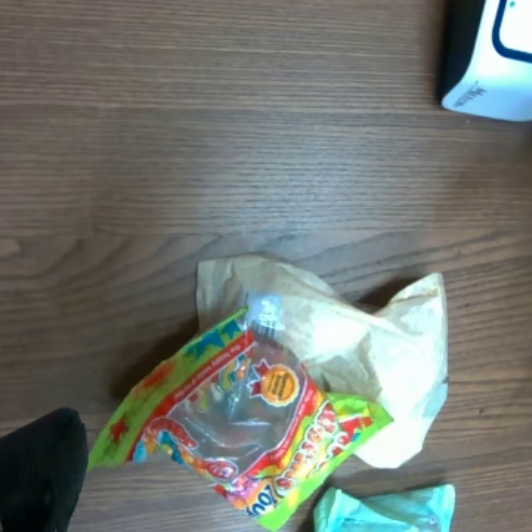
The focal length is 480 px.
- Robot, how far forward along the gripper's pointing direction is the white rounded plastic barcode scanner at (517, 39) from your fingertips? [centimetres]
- about 29.3 cm
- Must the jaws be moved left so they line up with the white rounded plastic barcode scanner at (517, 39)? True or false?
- false
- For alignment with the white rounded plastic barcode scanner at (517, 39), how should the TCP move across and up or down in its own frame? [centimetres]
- 12.8 cm to the right and 6.9 cm up
